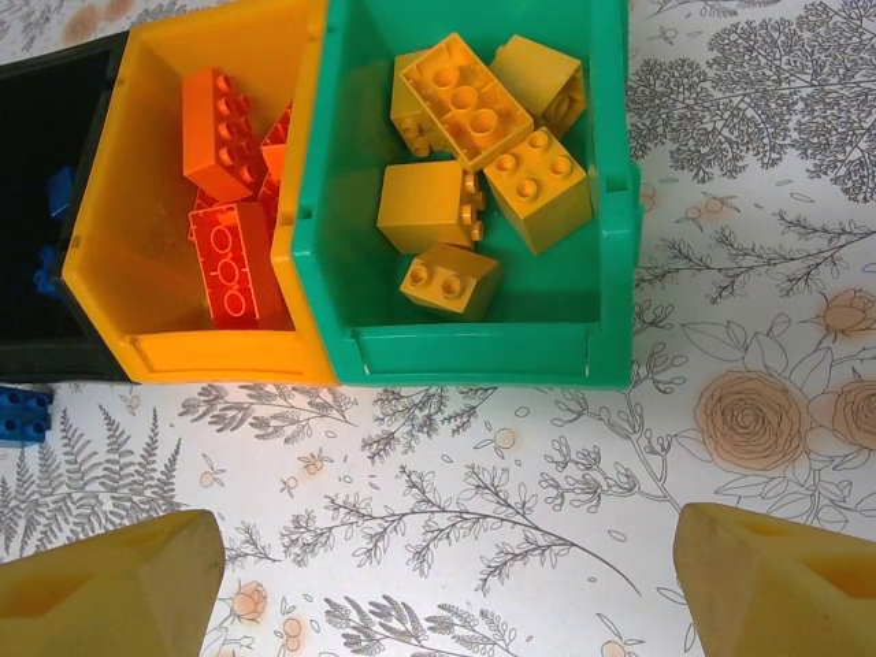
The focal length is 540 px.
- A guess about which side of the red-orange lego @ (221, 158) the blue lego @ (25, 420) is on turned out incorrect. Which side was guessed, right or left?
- Right
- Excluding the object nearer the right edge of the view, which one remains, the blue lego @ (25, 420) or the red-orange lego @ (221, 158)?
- The blue lego
